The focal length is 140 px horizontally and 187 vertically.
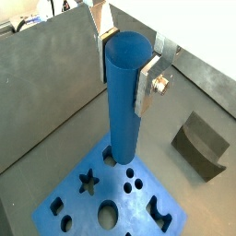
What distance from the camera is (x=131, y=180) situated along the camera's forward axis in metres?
0.329

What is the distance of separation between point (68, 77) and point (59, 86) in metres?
0.036

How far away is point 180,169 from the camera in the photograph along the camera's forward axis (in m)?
0.401

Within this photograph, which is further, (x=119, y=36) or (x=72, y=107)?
(x=72, y=107)

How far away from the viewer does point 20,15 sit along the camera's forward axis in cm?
65.8

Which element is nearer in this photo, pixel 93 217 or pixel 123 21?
pixel 93 217

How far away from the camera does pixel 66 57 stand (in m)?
0.422

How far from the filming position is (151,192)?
12.57 inches

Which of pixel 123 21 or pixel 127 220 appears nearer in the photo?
pixel 127 220

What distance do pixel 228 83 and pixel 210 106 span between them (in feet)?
0.288

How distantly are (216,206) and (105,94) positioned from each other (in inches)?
15.57

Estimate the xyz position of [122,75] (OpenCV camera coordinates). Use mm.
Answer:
(6, -27, 119)

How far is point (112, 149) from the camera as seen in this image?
0.218 metres

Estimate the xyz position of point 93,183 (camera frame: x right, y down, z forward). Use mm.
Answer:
(-51, 112, 338)

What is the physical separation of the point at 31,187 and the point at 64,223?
0.118 m

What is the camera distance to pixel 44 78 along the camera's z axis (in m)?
0.395

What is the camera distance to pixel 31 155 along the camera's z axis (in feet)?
1.277
